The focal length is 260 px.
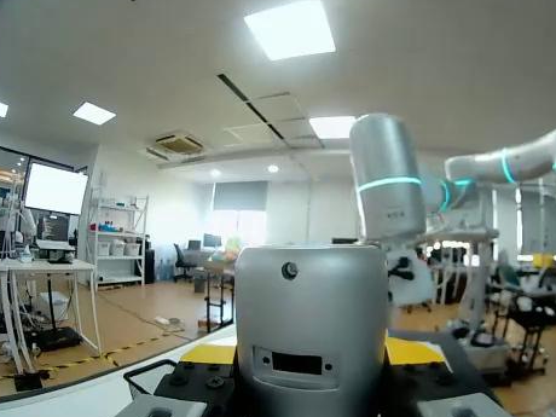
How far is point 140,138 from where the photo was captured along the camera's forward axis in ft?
12.752

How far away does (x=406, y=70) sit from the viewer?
1927 mm

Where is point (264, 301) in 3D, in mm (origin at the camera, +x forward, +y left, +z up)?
(73, 5, -28)

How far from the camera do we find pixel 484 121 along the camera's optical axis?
2.272 metres

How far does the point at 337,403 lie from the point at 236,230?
5.829 meters

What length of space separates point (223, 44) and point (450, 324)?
322.9 cm

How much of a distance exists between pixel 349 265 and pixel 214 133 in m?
4.046

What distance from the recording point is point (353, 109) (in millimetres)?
2815

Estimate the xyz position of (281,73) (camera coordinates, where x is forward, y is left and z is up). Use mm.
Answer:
(2296, 12, 1345)

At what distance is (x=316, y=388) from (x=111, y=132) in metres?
4.720

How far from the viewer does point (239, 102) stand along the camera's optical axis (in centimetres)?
288.6

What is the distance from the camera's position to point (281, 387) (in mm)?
64

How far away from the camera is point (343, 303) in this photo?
0.066m

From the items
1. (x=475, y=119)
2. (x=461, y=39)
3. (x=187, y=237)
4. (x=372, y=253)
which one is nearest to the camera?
(x=372, y=253)

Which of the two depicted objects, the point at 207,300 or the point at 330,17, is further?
the point at 207,300

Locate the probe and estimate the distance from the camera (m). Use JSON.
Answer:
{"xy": [312, 392], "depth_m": 0.061}

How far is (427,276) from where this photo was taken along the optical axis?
11.83 inches

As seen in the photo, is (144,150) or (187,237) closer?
(144,150)
